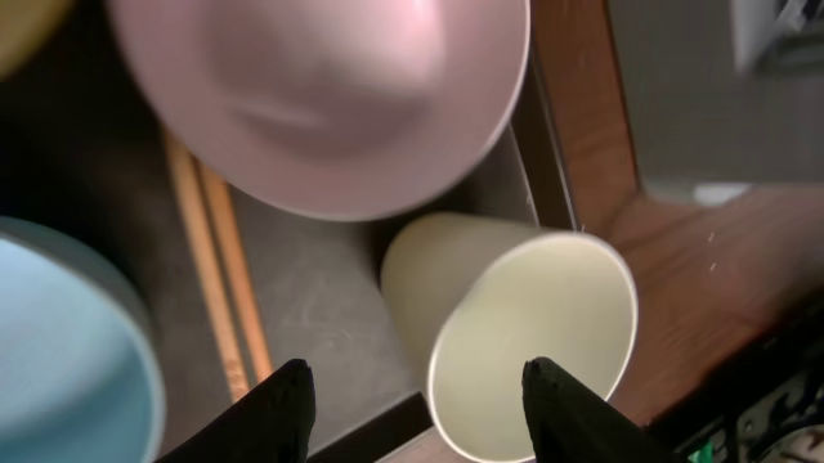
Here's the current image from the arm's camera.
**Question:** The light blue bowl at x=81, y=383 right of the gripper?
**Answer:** No.

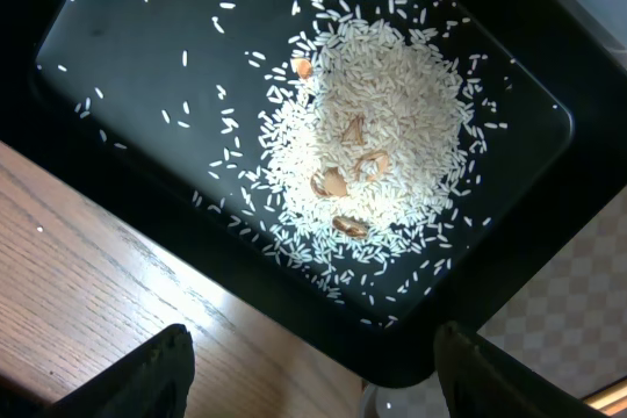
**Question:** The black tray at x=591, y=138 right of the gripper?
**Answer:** Yes.

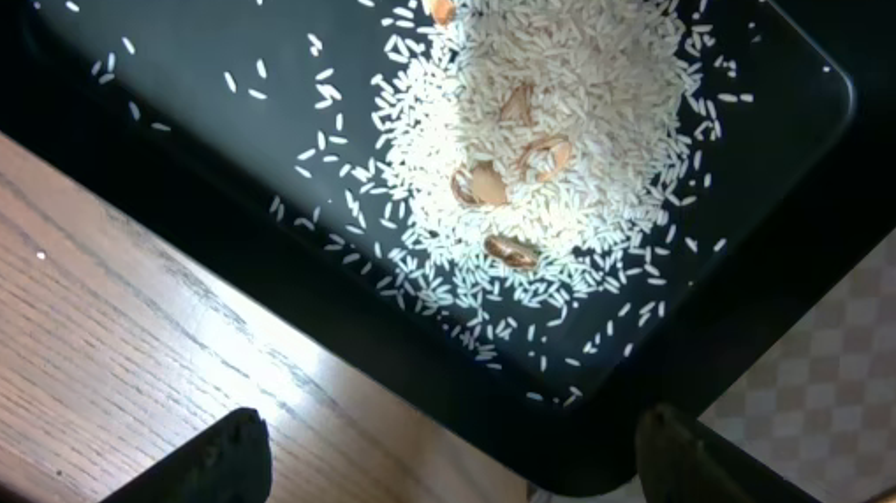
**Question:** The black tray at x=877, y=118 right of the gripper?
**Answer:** Yes.

